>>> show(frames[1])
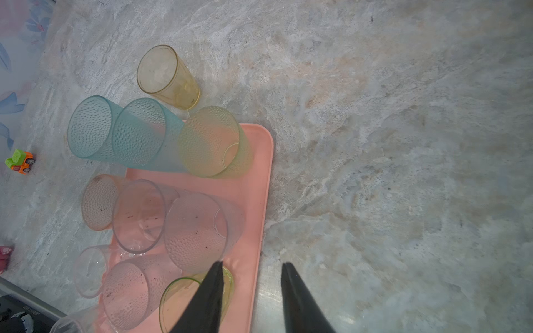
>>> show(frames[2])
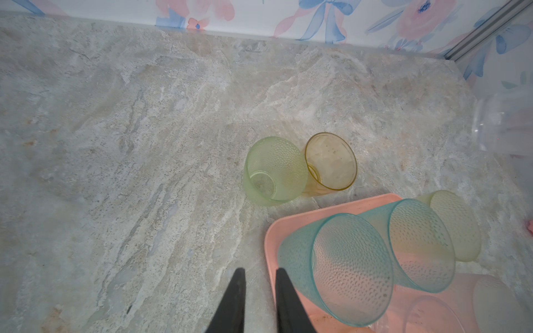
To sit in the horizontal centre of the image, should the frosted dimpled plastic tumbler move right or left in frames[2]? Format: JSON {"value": "left"}
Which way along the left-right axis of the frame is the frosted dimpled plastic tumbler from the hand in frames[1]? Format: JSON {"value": "left"}
